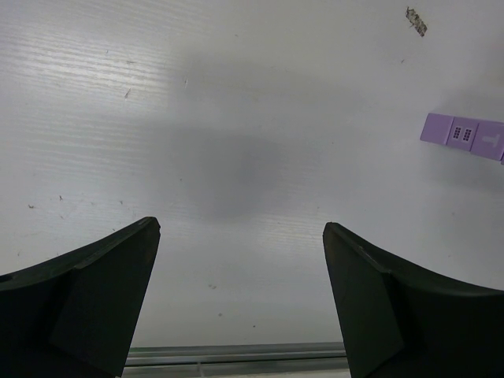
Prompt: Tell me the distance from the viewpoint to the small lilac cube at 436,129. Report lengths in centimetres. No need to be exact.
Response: 32cm

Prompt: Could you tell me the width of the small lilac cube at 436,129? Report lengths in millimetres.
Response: 25mm

